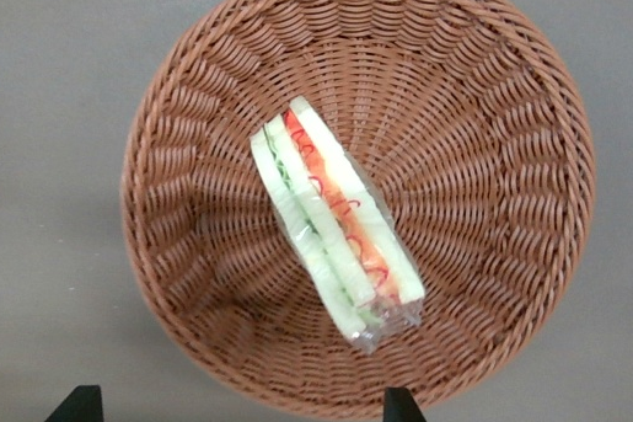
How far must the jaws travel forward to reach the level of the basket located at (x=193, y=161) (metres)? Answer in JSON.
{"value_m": 0.184}
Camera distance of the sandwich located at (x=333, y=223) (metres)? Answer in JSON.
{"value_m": 0.249}
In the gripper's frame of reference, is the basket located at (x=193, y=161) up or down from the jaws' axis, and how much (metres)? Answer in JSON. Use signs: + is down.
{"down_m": -0.078}
